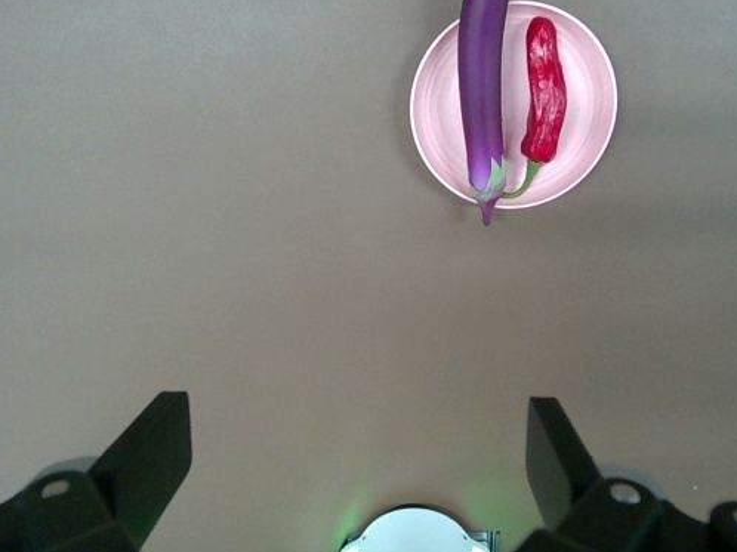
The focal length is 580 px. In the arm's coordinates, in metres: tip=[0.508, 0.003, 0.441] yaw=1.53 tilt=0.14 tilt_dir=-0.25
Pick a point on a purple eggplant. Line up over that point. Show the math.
Purple eggplant: at (484, 11)
Going straight down, the gripper lands at: (397, 176)
Offset right in the picture ≈ 0.079 m
Offset up in the picture ≈ 0.155 m
Picture right, in the arm's axes = (cos(yaw), sin(yaw)) = (cos(1.53), sin(1.53)) = (0.041, 0.999)
Picture up, in the arm's axes = (-sin(yaw), cos(yaw)) = (-0.999, 0.041)
Move = offset right · picture right + offset up · picture up = 0.079 · (0.041, 0.999) + 0.155 · (-0.999, 0.041) = (-0.152, 0.085) m
Goal = tip + move = (0.508, 0.003) + (-0.152, 0.085) = (0.356, 0.088) m
Length of the move = √((-0.152)² + 0.085²) = 0.174 m
Lined up to begin with (within 0.02 m)? 0.174 ≥ 0.02, so no
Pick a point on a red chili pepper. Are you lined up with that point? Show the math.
Red chili pepper: at (546, 80)
Going straight down, the gripper lands at: (397, 176)
Offset right in the picture ≈ 0.142 m
Offset up in the picture ≈ 0.096 m
Picture right, in the arm's axes = (cos(yaw), sin(yaw)) = (cos(1.53), sin(1.53)) = (0.041, 0.999)
Picture up, in the arm's axes = (-sin(yaw), cos(yaw)) = (-0.999, 0.041)
Move = offset right · picture right + offset up · picture up = 0.142 · (0.041, 0.999) + 0.096 · (-0.999, 0.041) = (-0.090, 0.146) m
Goal = tip + move = (0.508, 0.003) + (-0.090, 0.146) = (0.418, 0.149) m
Length of the move = √((-0.090)² + 0.146²) = 0.172 m
Lined up (within 0.02 m)? 0.172 ≥ 0.02, so no
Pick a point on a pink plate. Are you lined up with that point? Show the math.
Pink plate: at (435, 119)
Going straight down, the gripper lands at: (397, 176)
Offset right in the picture ≈ 0.040 m
Offset up in the picture ≈ 0.060 m
Picture right, in the arm's axes = (cos(yaw), sin(yaw)) = (cos(1.53), sin(1.53)) = (0.041, 0.999)
Picture up, in the arm's axes = (-sin(yaw), cos(yaw)) = (-0.999, 0.041)
Move = offset right · picture right + offset up · picture up = 0.040 · (0.041, 0.999) + 0.060 · (-0.999, 0.041) = (-0.058, 0.042) m
Goal = tip + move = (0.508, 0.003) + (-0.058, 0.042) = (0.450, 0.045) m
Length of the move = √((-0.058)² + 0.042²) = 0.072 m
Lined up (within 0.02 m)? 0.072 ≥ 0.02, so no
